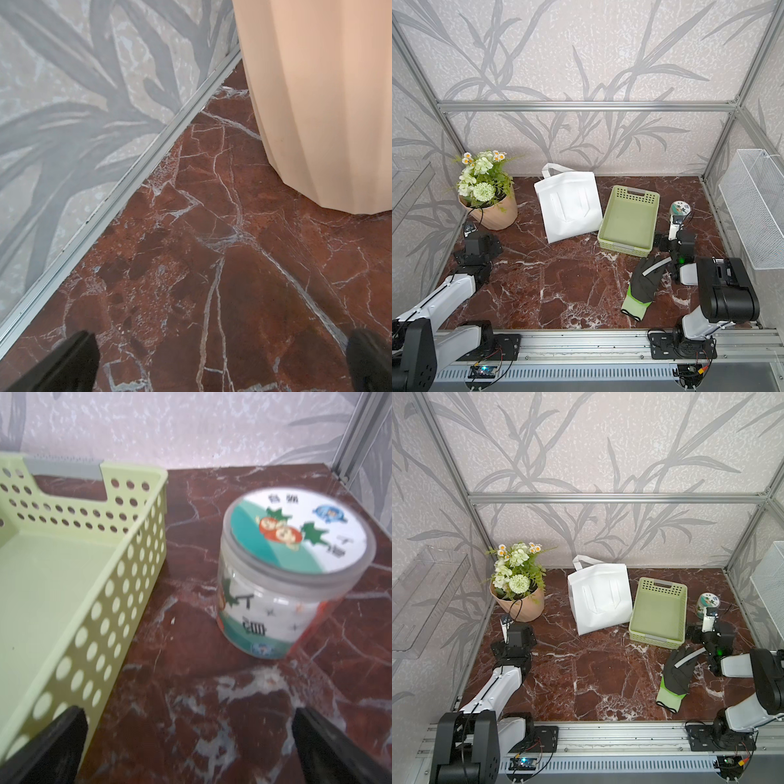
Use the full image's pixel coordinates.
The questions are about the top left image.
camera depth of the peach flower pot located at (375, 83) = 9.2 cm
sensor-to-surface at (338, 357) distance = 15.9 cm
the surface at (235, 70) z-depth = 31.4 cm
